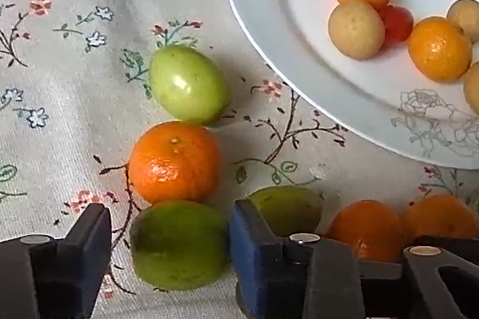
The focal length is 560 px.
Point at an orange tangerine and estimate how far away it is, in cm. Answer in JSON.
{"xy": [174, 160], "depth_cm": 18.6}
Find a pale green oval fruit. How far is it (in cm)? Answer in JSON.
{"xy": [190, 84], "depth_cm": 21.3}
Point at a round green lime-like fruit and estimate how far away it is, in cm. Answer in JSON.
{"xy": [179, 243], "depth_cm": 16.5}
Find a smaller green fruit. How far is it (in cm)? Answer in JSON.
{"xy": [285, 208], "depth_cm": 18.2}
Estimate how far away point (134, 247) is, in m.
0.169
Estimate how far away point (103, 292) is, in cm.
17.3
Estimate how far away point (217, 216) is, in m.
0.173
